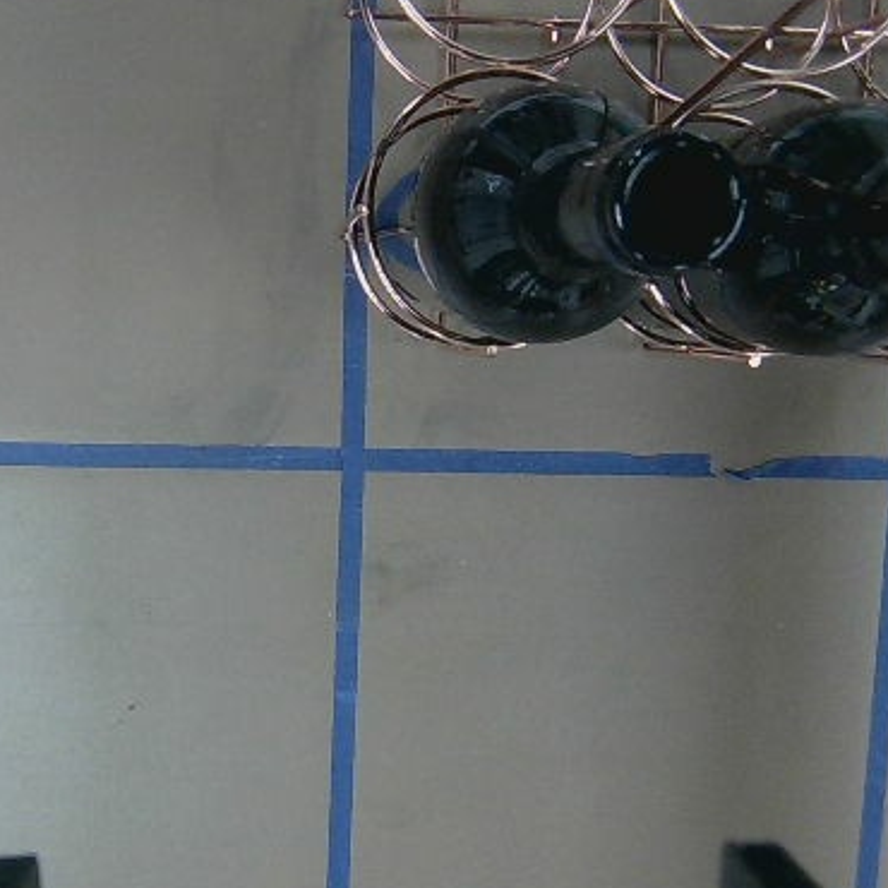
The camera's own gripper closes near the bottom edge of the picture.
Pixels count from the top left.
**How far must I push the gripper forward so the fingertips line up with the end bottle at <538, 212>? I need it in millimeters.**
Approximately 121 mm

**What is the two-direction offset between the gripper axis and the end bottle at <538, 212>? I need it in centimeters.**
4.8 cm right; 10.9 cm up

